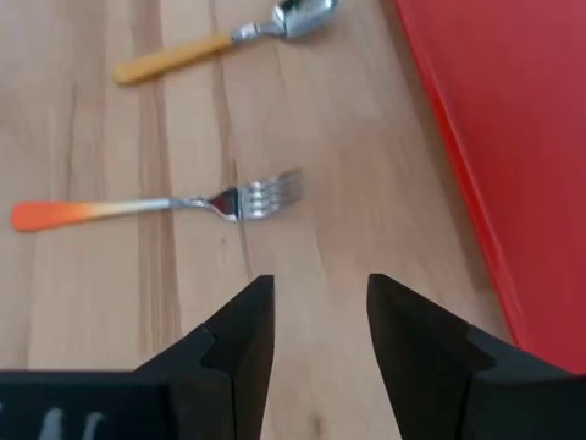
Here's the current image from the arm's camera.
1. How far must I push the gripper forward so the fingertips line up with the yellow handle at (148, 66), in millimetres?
That'd be 232 mm.
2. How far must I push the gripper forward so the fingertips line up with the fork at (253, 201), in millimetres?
That'd be 161 mm.
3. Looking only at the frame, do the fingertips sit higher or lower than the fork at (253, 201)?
In the frame, the fingertips appear lower than the fork at (253, 201).
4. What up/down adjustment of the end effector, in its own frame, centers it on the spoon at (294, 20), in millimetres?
The TCP, moving up or down in the end effector's frame to center on the spoon at (294, 20), needs to go 92 mm up.
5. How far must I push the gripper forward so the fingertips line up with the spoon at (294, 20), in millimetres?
That'd be 249 mm.
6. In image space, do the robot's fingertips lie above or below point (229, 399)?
The robot's fingertips appear above point (229, 399) in the photo.
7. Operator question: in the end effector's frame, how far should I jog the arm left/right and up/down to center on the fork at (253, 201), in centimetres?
Aligning the claw with the fork at (253, 201) in the gripper frame takes 2.9 cm to the left and 2.7 cm down.
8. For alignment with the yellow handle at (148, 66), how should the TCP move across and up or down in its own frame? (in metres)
In the tool frame, pointing the fingers straight at the yellow handle at (148, 66) calls for a shift of 0.112 m to the left and 0.058 m up.
